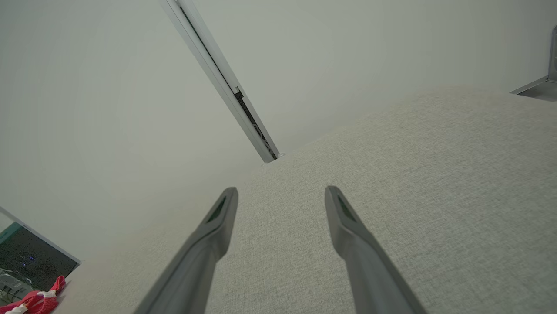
**Estimate how far from the lens point (146,88) is. Report lengths in millimeters. Roughly is fine.**
about 602 mm

**How far is point (399,36) from point (174,70) (millimeters)? Roughly is fine.**
about 622 mm

**Please identify which of point (399,36) and point (127,188) is nearest the camera.**
point (399,36)

**What's the range from the camera to point (504,32) (millimeters)? Roughly is fine.**
about 575 mm

**Please tell me the depth of point (505,157) as seen from the camera. Report lengths in millimeters. Roughly is fine.**
about 211 mm

**Could you estimate how far point (174,70) is from the camera (millimeters)? Roughly is fine.**
about 588 mm

**Estimate the distance from the camera to point (41,145). Report lengths in millimeters. Roughly is fine.**
about 650 mm

